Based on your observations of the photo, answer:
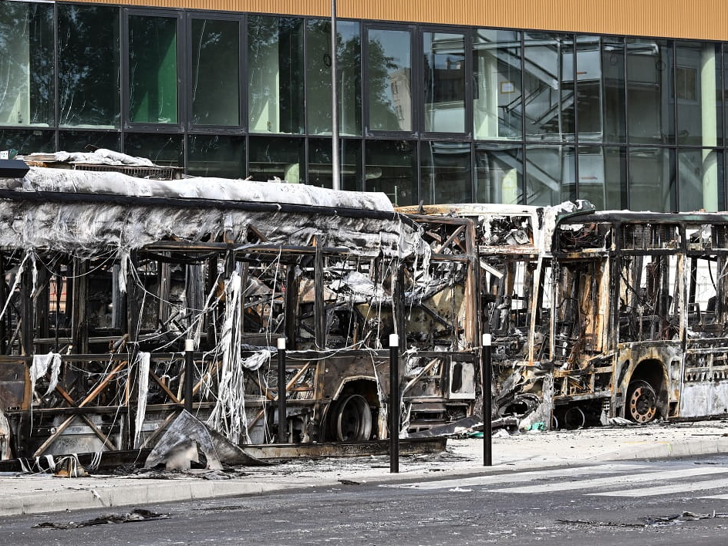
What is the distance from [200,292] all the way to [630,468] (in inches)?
196

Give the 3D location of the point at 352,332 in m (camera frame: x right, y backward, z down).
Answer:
(-0.14, -20.63, 0.71)

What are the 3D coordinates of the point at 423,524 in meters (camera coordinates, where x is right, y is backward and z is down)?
(0.45, -13.05, 1.88)

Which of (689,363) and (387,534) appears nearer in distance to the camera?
(387,534)

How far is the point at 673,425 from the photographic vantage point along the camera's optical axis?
24597 millimetres

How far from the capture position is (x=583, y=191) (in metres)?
42.9

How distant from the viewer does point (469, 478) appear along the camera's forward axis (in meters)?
17.4

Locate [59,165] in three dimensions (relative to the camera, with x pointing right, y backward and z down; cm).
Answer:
(-357, -2020, -126)

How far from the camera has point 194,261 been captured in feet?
61.8

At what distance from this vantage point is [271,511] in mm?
14183

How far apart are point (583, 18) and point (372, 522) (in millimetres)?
30770

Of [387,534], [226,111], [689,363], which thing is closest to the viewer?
[387,534]

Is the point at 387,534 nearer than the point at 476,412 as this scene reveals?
Yes

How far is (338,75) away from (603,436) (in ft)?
60.7

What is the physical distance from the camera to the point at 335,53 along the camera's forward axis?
33.4 meters

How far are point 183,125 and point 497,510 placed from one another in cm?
2428

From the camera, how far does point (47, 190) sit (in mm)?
17055

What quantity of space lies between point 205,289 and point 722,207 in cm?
2817

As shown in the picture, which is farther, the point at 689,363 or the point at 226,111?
the point at 226,111

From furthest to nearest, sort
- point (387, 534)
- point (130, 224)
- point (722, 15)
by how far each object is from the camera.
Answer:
1. point (722, 15)
2. point (130, 224)
3. point (387, 534)

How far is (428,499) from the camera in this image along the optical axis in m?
15.1

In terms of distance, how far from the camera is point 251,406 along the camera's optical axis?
1888 centimetres

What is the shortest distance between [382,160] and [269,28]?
412 centimetres
